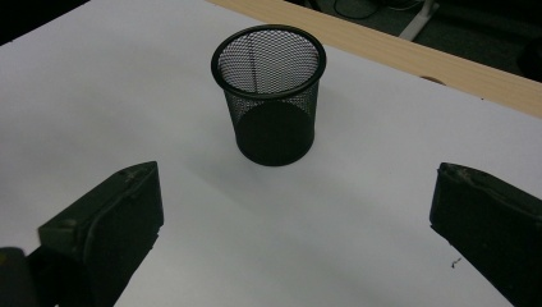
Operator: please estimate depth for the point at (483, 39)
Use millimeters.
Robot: 1355
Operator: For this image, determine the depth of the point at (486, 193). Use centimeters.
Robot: 7.0
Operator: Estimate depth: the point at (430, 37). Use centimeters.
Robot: 138.5
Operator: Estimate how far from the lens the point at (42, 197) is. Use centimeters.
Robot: 27.0
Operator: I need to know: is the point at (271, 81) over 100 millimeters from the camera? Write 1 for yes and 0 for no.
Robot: 1
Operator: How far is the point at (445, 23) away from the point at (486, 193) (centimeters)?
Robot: 175.2
